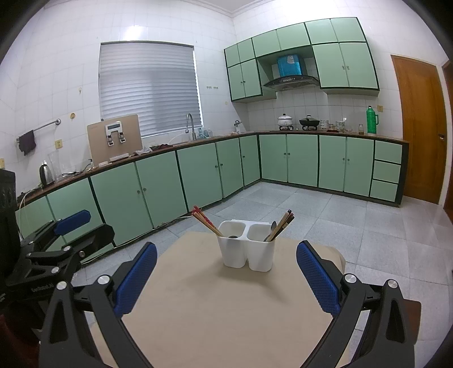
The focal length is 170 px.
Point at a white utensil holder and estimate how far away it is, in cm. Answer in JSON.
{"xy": [249, 245], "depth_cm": 41.1}
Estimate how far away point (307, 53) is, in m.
1.702
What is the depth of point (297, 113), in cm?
241.0
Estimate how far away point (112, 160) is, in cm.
136.5
